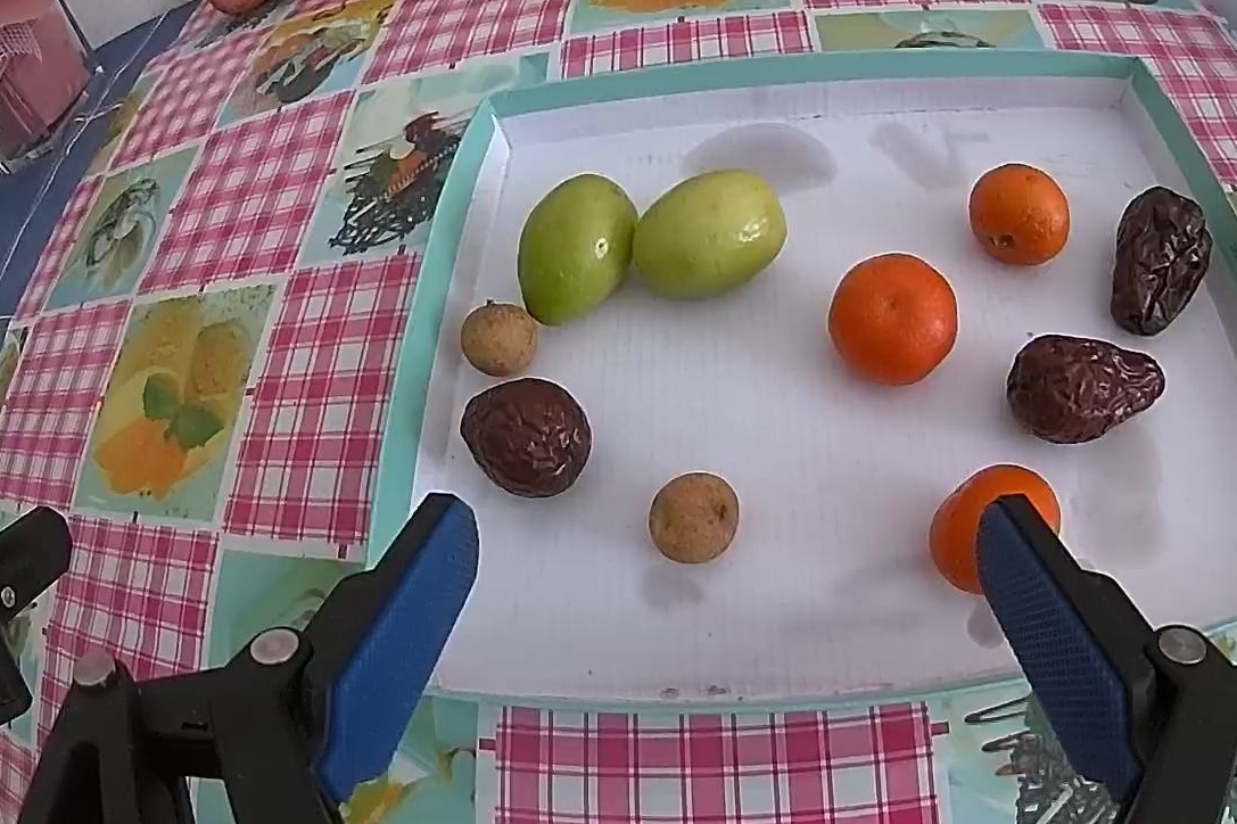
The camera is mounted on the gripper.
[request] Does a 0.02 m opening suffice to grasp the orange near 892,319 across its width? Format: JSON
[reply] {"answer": false}
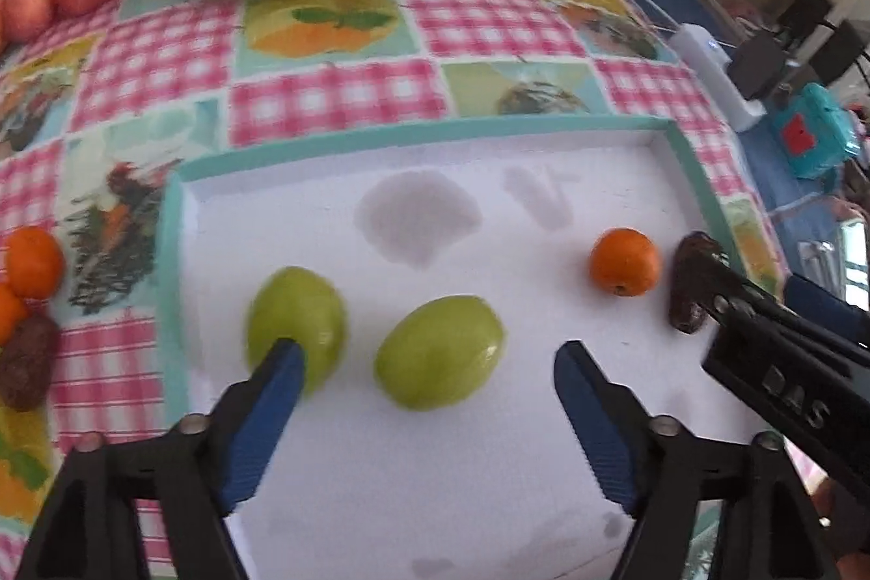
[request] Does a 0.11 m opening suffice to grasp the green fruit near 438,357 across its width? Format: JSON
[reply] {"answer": true}
